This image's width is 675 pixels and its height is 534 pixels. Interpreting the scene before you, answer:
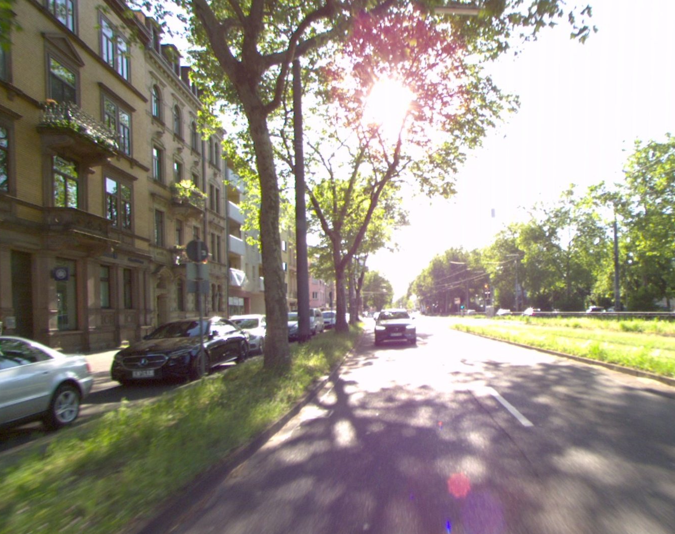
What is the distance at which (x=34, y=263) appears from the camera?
63.9ft

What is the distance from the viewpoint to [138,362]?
10.7 m

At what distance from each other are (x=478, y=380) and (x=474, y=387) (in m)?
0.73

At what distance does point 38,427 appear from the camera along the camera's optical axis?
6.86m

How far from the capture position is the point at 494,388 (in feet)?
28.2

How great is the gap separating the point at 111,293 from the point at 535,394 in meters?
21.5

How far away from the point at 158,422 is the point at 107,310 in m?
18.9

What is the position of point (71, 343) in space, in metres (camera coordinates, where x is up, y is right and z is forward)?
(-3.24, -10.41, 20.83)

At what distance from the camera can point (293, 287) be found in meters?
64.8

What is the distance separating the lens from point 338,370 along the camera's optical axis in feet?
41.3

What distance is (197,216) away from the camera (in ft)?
106

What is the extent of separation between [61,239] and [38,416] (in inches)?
568

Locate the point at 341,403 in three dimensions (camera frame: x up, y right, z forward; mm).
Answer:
(-2541, 149, 8411)

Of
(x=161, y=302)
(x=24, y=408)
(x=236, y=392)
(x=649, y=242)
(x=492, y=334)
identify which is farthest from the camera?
(x=649, y=242)

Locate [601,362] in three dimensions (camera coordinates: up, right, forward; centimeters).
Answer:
(-226, 636, 984)

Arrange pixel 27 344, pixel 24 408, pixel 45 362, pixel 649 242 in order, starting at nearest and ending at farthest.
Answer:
pixel 24 408 → pixel 45 362 → pixel 27 344 → pixel 649 242

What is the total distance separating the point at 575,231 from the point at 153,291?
47975 millimetres

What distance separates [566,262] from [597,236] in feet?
17.2

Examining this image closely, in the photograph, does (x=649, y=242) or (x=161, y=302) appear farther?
(x=649, y=242)

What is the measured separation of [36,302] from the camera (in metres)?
19.3

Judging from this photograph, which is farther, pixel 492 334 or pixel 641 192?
pixel 641 192

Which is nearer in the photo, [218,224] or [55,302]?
[55,302]

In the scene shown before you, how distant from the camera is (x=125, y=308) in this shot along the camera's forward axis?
2507 centimetres
